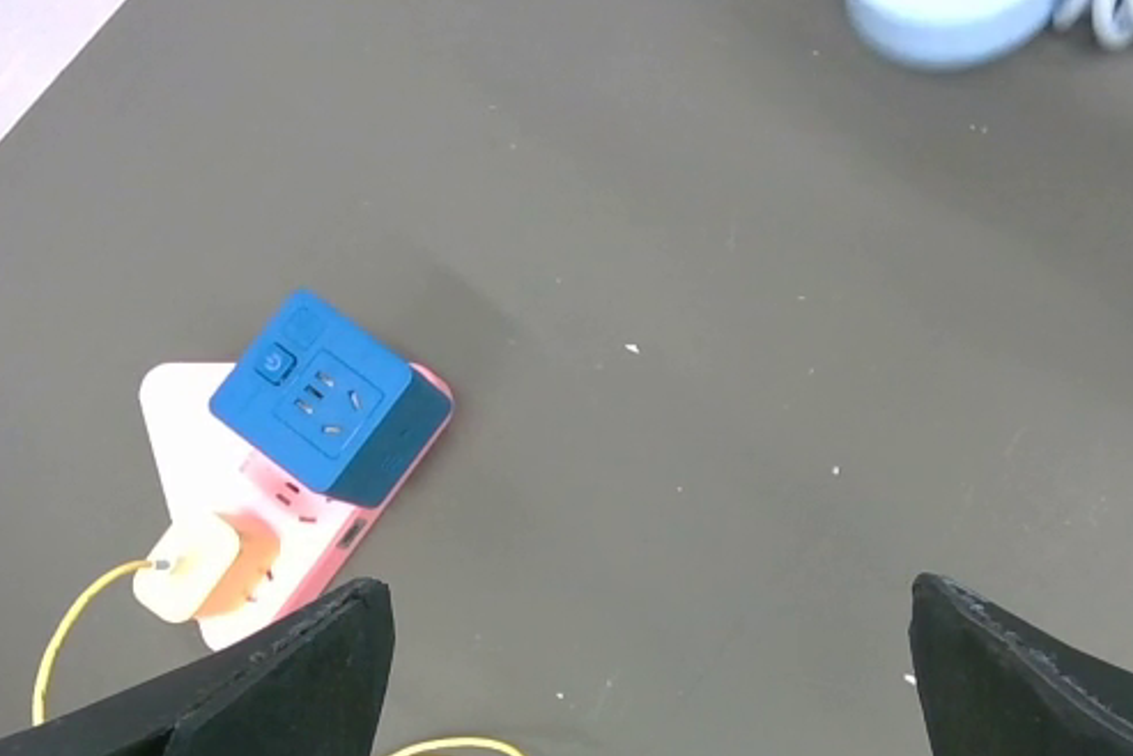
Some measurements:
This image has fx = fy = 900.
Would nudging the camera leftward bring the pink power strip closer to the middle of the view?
Yes.
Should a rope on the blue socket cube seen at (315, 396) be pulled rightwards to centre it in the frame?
Yes.
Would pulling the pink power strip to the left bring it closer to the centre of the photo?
No.
